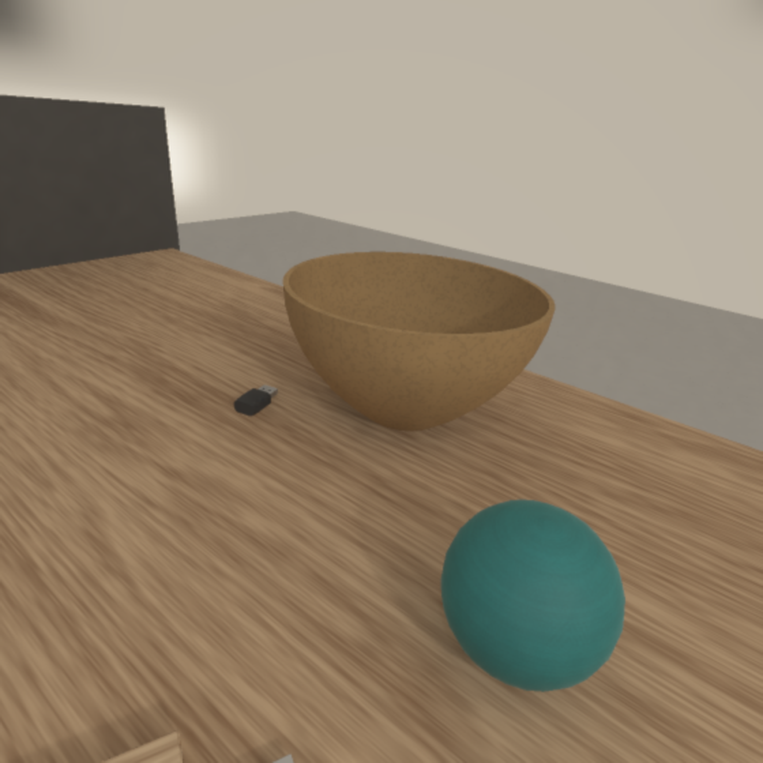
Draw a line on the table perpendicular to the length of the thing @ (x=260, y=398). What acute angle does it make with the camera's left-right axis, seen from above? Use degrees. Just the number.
22
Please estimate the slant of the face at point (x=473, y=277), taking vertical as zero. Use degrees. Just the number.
7
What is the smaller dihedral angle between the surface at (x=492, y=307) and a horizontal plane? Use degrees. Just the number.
71
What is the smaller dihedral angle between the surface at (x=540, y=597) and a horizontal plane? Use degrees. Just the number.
49
